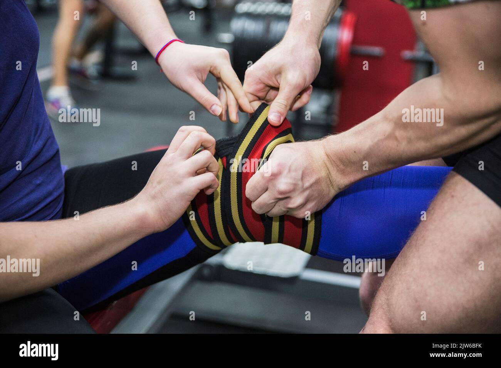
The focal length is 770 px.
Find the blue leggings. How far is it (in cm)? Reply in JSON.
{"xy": [174, 246], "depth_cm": 98.4}
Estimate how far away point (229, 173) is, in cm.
96.0
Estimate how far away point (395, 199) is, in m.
0.946
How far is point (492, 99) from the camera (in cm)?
77.7
